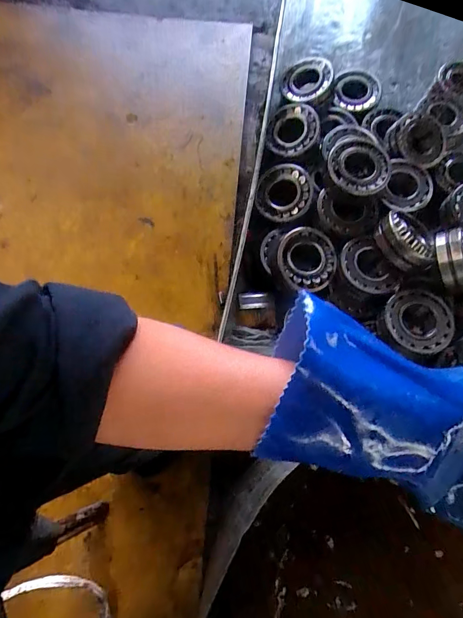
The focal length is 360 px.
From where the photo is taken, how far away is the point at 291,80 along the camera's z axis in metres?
0.79

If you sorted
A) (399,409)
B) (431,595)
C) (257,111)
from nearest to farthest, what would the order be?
1. (399,409)
2. (431,595)
3. (257,111)

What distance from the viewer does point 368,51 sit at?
0.88 metres

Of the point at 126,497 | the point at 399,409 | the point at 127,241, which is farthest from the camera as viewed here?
the point at 127,241

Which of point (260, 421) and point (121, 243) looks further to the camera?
point (121, 243)

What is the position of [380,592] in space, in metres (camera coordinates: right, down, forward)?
(0.163, 0.309, 0.395)

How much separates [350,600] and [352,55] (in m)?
1.07

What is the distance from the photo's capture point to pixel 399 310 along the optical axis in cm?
61.3

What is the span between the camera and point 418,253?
616 millimetres

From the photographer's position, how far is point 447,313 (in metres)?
0.61

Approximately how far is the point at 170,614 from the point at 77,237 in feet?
2.57

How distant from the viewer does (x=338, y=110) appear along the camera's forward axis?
0.78 metres

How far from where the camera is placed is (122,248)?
0.84 m

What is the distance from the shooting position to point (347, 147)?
66.2 cm

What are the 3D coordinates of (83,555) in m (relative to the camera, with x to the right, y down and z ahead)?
(-0.276, 0.460, 0.683)

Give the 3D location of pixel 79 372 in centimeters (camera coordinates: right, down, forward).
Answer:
(-10.2, 4.2, 24.4)

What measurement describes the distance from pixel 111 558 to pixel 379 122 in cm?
102.5

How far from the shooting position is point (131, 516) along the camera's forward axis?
0.71 meters

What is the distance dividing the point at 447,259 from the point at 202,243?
50.3 centimetres

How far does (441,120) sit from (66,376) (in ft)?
2.83

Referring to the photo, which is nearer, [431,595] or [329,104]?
[431,595]

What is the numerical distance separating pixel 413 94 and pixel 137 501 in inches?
42.66

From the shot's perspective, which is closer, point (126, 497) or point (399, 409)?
point (399, 409)
